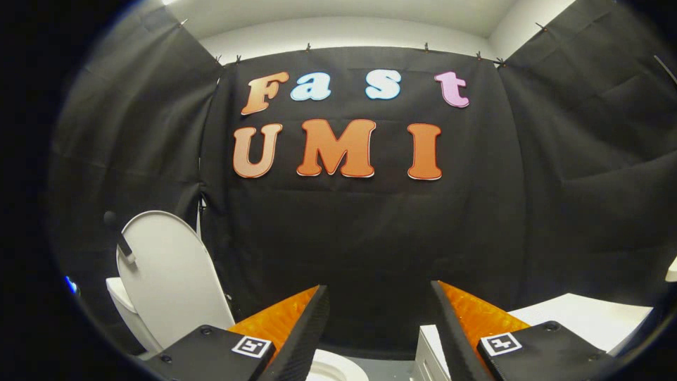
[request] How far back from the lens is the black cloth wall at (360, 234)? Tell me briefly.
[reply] Looks like 104.5 centimeters.
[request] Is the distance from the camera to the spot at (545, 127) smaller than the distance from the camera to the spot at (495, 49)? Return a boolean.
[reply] True
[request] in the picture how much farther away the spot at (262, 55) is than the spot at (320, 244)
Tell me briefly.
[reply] Looks like 29.1 centimeters.
